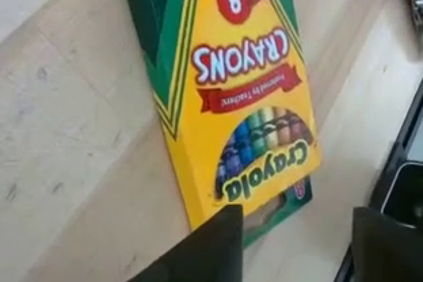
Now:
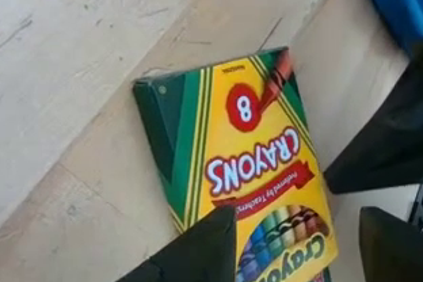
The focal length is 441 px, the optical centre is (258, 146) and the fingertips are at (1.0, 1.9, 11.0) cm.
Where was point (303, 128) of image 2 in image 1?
[292, 31]
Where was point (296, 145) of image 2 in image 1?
[285, 47]
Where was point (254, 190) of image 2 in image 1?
[240, 85]
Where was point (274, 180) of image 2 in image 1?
[261, 79]
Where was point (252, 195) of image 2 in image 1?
[238, 90]
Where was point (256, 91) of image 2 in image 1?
out of view
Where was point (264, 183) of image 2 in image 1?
[250, 80]
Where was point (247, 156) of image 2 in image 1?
[235, 49]
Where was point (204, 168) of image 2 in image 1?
[190, 54]
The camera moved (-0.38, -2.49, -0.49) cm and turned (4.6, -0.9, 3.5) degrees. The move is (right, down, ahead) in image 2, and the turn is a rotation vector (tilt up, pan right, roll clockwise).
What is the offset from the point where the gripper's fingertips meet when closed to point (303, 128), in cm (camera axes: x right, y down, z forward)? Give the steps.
Match in image 1: (292, 31)
Lens distortion: small
Without the rotation = (292, 31) rotated by (-4.6, 0.9, -3.5) degrees = (292, 66)
Parallax in y = 66 − 128 = -62 px
Pixels from centre = 66 − 146 = -80 px
Depth = (focal length × move down − pixels from centre × move ahead) ÷ parallax = (441 × (-2.49) − (-80) × (-0.49)) ÷ (-62) = (-1098.09 − 39.2) ÷ (-62) = -1137.29 ÷ (-62) = 18.3 cm
Right of the camera = (x − centre x) × depth ÷ focal length = (303 − 258) × 18.3 ÷ 441 = 1.9 cm
Down from the camera = (y − centre y) × depth ÷ focal length = (128 − 146) × 18.3 ÷ 441 = -0.7 cm
From the fingertips = (right, down, depth) − fingertips = (1.9, -0.7, 18.3) − (1.0, 1.9, 11.0) = (0.9, -2.6, 7.3) cm
If I closed now, would that point be between the fingertips? no
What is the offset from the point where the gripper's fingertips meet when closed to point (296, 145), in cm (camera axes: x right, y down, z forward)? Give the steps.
Match in image 1: (285, 47)
Lens distortion: small
Without the rotation = (285, 47) rotated by (-4.6, 0.9, -3.5) degrees = (287, 82)
Parallax in y = 82 − 145 = -63 px
Pixels from centre = 82 − 146 = -64 px
Depth = (focal length × move down − pixels from centre × move ahead) ÷ parallax = (441 × (-2.49) − (-64) × (-0.49)) ÷ (-63) = (-1098.09 − 31.36) ÷ (-63) = -1129.45 ÷ (-63) = 17.9 cm
Right of the camera = (x − centre x) × depth ÷ focal length = (296 − 258) × 17.9 ÷ 441 = 1.5 cm
Down from the camera = (y − centre y) × depth ÷ focal length = (145 − 146) × 17.9 ÷ 441 = 0.0 cm
From the fingertips = (right, down, depth) − fingertips = (1.5, 0.0, 17.9) − (1.0, 1.9, 11.0) = (0.5, -1.9, 6.9) cm
If I closed now, would that point be between the fingertips? no
